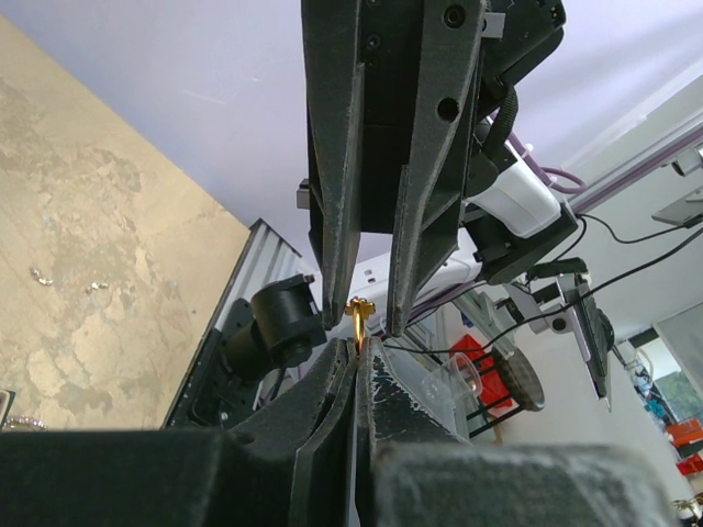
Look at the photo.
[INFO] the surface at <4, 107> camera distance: 554 mm
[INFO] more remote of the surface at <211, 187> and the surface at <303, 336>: the surface at <211, 187>
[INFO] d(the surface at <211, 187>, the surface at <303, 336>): 372 mm
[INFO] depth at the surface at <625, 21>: 637 mm
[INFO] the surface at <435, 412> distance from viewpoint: 901 mm
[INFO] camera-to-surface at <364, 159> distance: 202 mm
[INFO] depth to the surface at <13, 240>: 472 mm
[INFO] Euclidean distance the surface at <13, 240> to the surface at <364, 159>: 426 mm
